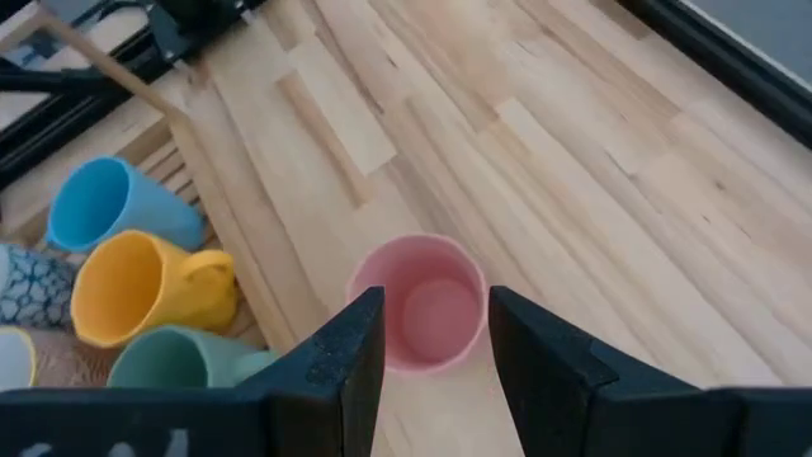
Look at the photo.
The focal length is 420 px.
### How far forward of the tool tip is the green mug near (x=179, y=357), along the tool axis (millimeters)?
~160 millimeters.

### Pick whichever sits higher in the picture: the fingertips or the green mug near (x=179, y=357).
The fingertips.

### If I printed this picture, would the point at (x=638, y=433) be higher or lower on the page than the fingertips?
Lower.

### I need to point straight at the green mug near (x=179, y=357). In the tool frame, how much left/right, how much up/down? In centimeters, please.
Left by 18.0 centimeters, then down by 14.1 centimeters.

